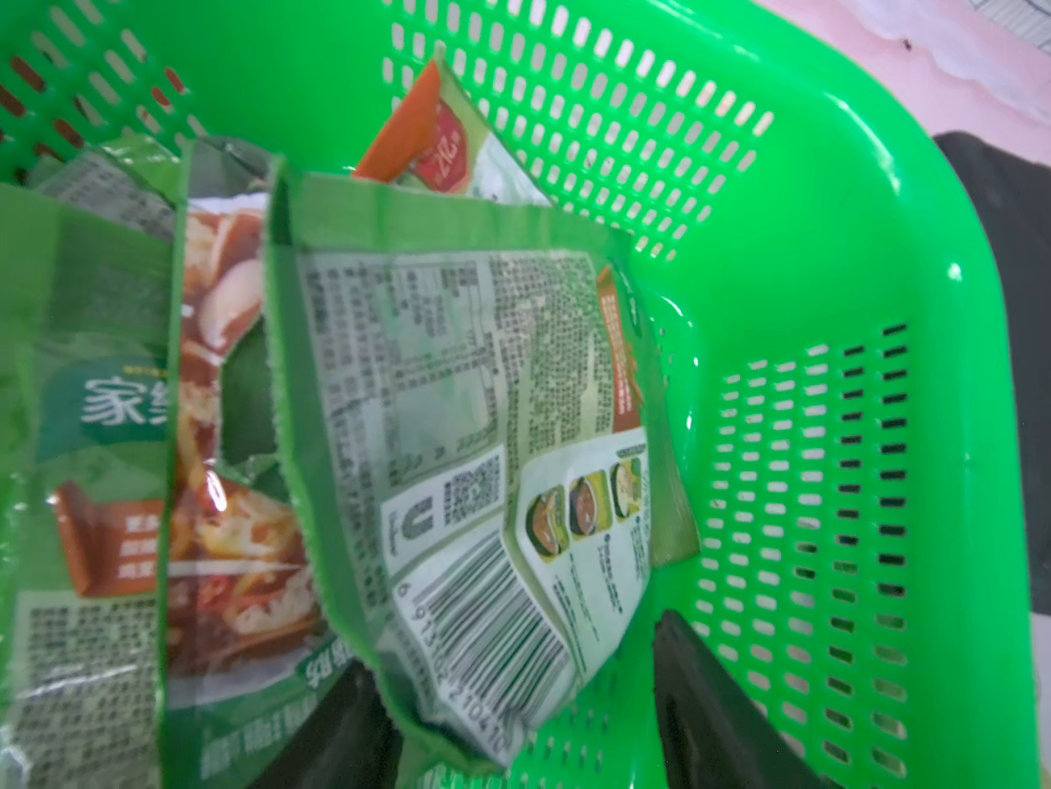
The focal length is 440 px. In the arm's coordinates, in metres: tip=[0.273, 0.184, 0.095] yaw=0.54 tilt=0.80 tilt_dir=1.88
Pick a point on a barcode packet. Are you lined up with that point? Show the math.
Barcode packet: at (464, 478)
Going straight down, the gripper lands at: (527, 634)
Error right in the image ≈ -0.016 m
Error up in the image ≈ 0.029 m
Image right, in the arm's axes = (cos(yaw), sin(yaw)) = (cos(0.54), sin(0.54)) = (0.858, 0.514)
Image up, in the arm's axes = (-sin(yaw), cos(yaw)) = (-0.514, 0.858)
Move = error right · image right + error up · image up = -0.016 · (0.858, 0.514) + 0.029 · (-0.514, 0.858) = (-0.029, 0.017) m
Goal = tip + move = (0.273, 0.184) + (-0.029, 0.017) = (0.244, 0.201) m
Distance to move = √((-0.029)² + 0.017²) = 0.034 m
Lined up (within 0.02 m)? 0.034 ≥ 0.02, so no
